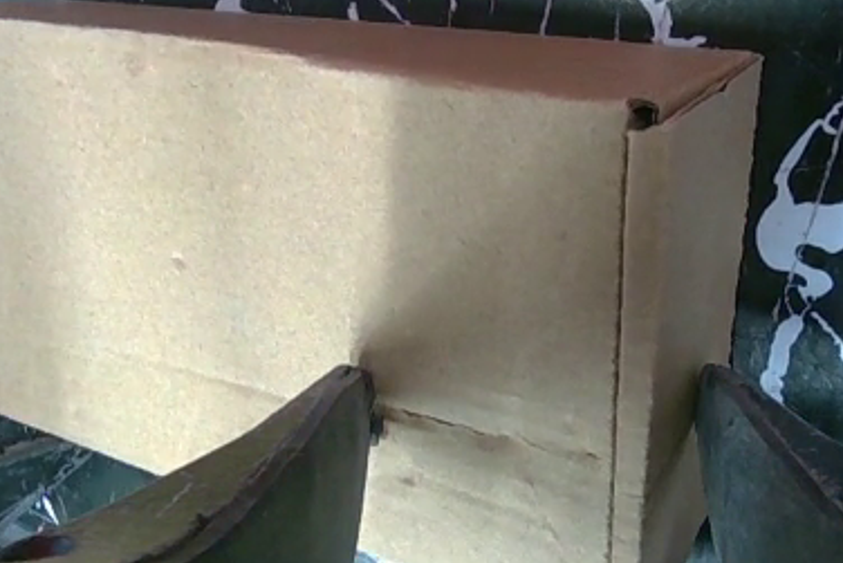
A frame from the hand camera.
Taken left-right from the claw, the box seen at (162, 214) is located 6.7 cm left.
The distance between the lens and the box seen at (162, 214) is 15.7 cm.
